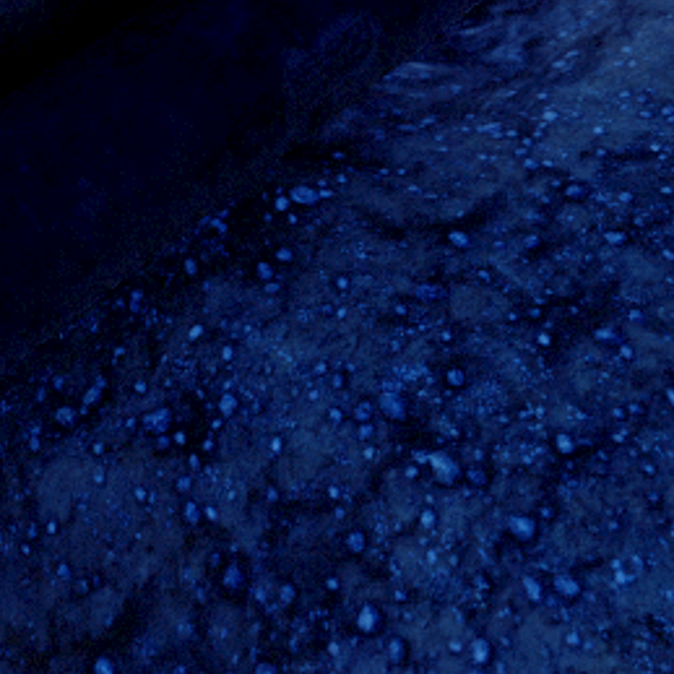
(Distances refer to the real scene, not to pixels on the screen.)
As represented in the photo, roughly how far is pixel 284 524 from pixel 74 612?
801 mm

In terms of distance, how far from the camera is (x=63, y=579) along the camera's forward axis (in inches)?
115

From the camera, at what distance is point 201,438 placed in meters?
2.94

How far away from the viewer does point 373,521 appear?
111 inches

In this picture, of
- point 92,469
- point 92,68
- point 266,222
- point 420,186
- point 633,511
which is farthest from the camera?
point 420,186

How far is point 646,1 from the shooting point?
4.18 m

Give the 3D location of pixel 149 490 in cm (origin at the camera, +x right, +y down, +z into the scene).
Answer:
(-66, 52, 292)

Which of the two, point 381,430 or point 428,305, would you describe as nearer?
point 381,430

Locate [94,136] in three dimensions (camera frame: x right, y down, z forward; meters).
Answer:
(-0.69, -0.57, 2.25)

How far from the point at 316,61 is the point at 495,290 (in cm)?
107

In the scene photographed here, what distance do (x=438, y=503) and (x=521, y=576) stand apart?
0.30 metres

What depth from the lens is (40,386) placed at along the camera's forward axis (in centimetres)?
302

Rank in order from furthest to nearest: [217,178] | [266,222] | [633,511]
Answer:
[266,222], [633,511], [217,178]

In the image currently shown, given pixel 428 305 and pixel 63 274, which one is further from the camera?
pixel 428 305

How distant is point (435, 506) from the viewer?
2.80 metres

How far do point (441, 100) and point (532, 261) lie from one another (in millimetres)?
1122

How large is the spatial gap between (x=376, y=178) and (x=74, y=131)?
1.49 meters

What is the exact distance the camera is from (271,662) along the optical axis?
9.24ft

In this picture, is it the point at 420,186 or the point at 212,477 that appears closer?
the point at 212,477

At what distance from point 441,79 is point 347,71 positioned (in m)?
1.44

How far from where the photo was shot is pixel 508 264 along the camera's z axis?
320cm

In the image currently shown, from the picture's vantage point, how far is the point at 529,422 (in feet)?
9.49

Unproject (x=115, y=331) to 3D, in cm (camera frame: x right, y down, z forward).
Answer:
(-84, -3, 308)
